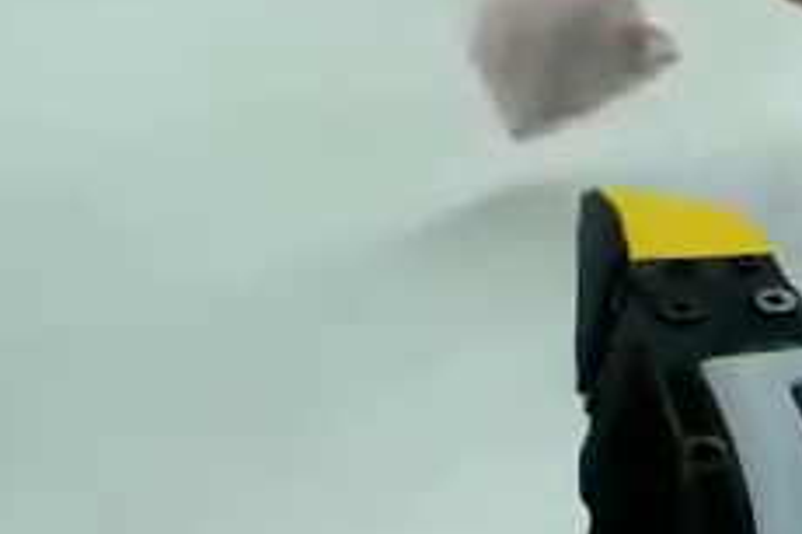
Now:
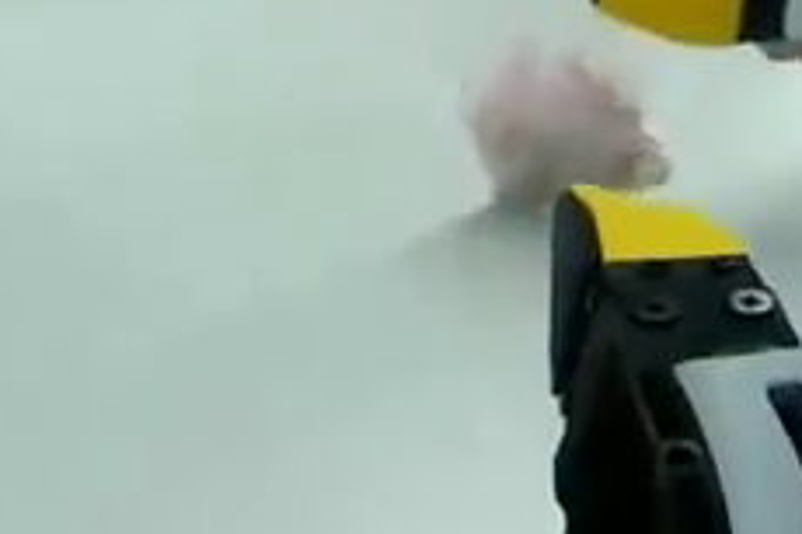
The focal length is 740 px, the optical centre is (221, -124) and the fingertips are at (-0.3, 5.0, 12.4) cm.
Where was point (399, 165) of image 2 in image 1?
[416, 158]
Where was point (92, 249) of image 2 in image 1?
[119, 241]
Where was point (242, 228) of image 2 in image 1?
[270, 220]
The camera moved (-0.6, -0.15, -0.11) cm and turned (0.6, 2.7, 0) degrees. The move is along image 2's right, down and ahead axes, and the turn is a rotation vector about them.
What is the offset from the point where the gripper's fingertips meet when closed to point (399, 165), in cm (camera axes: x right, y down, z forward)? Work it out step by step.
Same point in image 1: (416, 158)
Lens distortion: too large to triangulate
Estimated depth ≈ 31.5 cm
Right of the camera ≈ 8.2 cm
Down from the camera ≈ 13.3 cm
Offset = (right, down, depth) - fingertips = (8.2, 13.3, 31.5) - (-0.3, 5.0, 12.4) = (8.5, 8.3, 19.1) cm
Between the fingers? no
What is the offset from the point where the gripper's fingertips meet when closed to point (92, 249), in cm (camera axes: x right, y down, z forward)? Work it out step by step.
Same point in image 1: (119, 241)
Lens distortion: too large to triangulate
Estimated depth ≈ 25.8 cm
Right of the camera ≈ -5.0 cm
Down from the camera ≈ 14.5 cm
Offset = (right, down, depth) - fingertips = (-5.0, 14.5, 25.8) - (-0.3, 5.0, 12.4) = (-4.7, 9.5, 13.4) cm
Between the fingers? no
